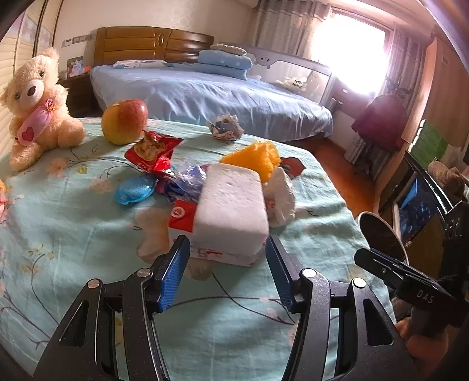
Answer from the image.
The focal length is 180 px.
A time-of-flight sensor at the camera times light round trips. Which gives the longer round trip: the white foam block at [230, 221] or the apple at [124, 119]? the apple
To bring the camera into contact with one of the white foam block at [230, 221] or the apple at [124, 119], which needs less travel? the white foam block
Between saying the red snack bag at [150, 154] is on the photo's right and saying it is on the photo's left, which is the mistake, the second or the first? the first
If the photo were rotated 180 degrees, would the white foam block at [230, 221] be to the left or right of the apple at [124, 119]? left
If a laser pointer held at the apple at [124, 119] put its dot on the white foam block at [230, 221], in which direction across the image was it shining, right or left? right
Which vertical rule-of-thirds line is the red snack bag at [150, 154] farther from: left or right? right
